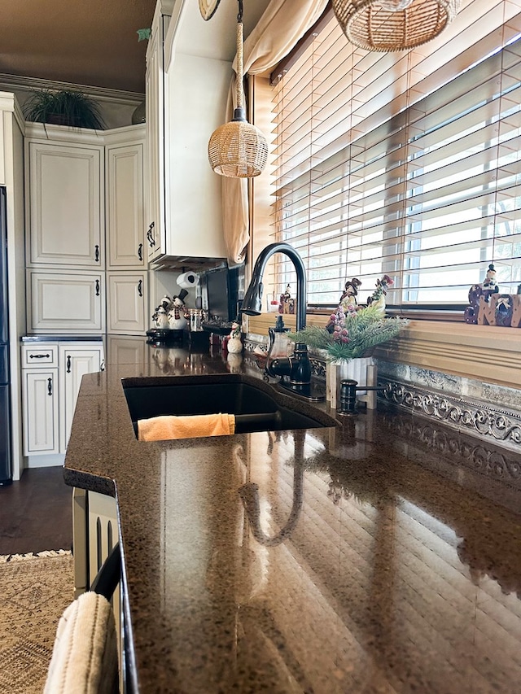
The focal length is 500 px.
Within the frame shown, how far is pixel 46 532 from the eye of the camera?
2480mm

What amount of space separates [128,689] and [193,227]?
245 centimetres

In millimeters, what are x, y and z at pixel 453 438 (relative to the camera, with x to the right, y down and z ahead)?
(358, 170, 924)

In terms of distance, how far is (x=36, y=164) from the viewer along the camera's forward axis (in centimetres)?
357

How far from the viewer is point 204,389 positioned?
5.88 feet

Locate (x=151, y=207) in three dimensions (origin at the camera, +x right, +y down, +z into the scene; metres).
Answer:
(-0.67, -0.86, 3.03)

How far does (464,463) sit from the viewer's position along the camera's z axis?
30.8 inches

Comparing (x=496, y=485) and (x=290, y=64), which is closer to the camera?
(x=496, y=485)

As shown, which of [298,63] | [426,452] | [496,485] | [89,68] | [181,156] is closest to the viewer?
[496,485]

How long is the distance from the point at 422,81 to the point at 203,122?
5.14 ft

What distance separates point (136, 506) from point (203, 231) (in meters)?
2.19

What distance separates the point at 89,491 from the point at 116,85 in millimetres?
3904

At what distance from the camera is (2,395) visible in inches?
127

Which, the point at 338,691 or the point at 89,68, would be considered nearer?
the point at 338,691

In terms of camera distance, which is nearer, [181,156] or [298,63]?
[298,63]

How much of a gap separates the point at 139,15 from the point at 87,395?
8.74ft

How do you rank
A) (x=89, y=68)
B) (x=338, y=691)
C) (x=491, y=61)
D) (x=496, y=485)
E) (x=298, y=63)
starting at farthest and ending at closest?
(x=89, y=68) > (x=298, y=63) > (x=491, y=61) > (x=496, y=485) > (x=338, y=691)

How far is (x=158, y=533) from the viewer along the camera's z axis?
0.53 metres

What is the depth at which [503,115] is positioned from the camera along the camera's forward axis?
106cm

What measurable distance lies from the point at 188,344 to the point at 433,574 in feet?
8.97

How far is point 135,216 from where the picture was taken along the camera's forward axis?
3.72 metres

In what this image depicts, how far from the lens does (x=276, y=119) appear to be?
2371 millimetres

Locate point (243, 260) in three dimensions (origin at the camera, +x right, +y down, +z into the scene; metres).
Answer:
(-0.09, -0.44, 2.56)
